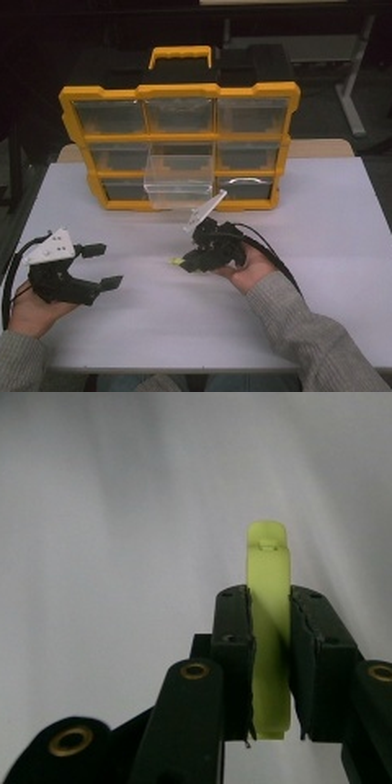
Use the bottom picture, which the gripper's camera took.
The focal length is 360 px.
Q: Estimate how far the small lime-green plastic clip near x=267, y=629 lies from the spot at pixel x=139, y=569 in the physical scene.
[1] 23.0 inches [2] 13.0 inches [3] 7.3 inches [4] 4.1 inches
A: 4
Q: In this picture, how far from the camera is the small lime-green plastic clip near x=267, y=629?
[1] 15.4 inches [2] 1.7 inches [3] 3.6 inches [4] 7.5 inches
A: 3
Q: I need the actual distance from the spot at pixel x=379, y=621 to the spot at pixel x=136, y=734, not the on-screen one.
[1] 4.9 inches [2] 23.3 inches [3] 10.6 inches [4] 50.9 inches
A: 1
